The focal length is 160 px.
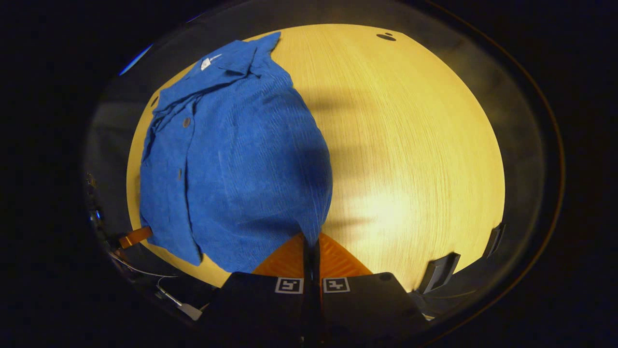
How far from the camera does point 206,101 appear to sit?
0.631 feet

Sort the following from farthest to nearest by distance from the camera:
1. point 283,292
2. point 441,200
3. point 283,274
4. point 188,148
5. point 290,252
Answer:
1. point 188,148
2. point 441,200
3. point 290,252
4. point 283,274
5. point 283,292

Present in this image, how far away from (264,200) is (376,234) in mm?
133

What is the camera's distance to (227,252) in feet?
0.546

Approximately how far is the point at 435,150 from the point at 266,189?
22.0 centimetres

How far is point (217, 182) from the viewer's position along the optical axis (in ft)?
0.564

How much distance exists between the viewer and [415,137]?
15.7 cm

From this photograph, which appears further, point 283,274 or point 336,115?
point 336,115

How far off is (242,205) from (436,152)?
0.257 metres

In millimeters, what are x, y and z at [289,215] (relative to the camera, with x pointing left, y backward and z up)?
(22, -156, -44)

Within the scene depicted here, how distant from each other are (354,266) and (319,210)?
2.92 inches

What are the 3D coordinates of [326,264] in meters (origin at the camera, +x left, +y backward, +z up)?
(-0.011, -0.092, -0.068)

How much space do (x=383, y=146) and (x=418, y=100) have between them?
0.399 ft

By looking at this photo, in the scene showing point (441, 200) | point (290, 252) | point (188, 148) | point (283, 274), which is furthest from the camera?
point (188, 148)

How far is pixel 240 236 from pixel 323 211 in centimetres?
10.7

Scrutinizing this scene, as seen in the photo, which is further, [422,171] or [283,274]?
[422,171]

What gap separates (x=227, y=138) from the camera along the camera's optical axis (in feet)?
0.569

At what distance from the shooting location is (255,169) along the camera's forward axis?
0.541 feet

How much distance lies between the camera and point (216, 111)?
0.184m

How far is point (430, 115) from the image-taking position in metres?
0.156

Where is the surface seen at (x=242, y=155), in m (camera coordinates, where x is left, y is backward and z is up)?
(0.080, -0.168, 0.030)

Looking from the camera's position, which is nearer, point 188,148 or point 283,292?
point 283,292

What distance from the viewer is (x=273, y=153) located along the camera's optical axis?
164 millimetres
